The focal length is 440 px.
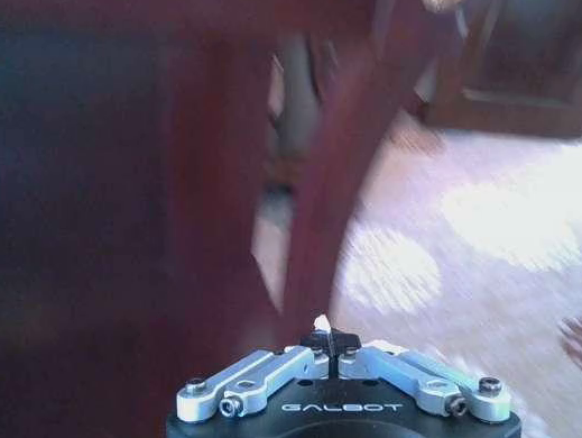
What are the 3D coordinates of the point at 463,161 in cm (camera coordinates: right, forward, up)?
(68.3, 172.3, 22.8)

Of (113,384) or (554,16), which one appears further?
(554,16)

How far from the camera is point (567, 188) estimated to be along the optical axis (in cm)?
166.7

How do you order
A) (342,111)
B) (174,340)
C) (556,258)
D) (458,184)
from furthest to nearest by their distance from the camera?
(458,184) > (556,258) > (174,340) > (342,111)

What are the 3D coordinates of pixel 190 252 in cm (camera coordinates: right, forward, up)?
(-20.1, 88.5, -6.7)

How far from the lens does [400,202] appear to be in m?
1.40

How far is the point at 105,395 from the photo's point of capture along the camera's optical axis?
0.68 metres

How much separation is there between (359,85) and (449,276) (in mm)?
906

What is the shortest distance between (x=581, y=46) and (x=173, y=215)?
1885 millimetres

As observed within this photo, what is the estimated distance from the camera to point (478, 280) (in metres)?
1.14

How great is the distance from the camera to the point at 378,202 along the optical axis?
1.38 metres

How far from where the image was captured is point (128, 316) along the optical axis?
0.80m

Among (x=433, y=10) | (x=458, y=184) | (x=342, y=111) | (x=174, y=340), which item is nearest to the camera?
(x=433, y=10)

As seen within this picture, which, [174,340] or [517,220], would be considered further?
[517,220]

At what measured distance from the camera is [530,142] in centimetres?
200.7

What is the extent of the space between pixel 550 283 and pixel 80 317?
1155mm

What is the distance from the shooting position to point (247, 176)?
834 mm

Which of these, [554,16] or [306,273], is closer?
[306,273]

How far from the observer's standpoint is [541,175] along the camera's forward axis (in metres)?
1.72

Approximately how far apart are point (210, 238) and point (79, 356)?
31.0 cm

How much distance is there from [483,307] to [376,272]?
277 millimetres

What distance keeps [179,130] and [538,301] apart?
976 mm

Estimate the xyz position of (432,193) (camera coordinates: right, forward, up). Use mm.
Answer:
(479, 1477, 85)
